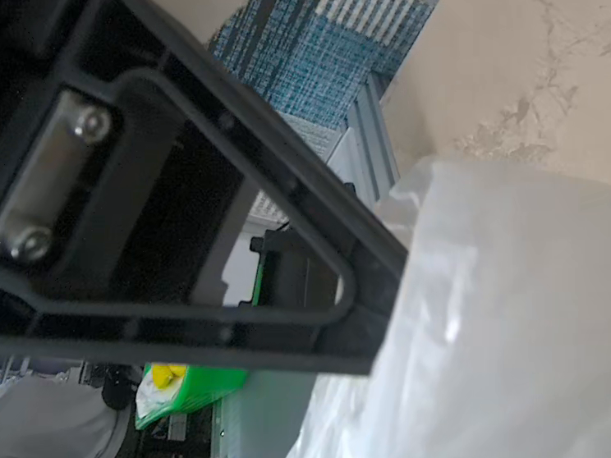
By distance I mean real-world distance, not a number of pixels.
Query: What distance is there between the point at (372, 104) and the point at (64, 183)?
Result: It comes to 0.611 m.
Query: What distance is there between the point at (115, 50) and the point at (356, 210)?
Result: It comes to 0.051 m.
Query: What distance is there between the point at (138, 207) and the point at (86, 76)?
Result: It comes to 0.024 m.
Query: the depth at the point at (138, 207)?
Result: It's roughly 0.112 m from the lens.
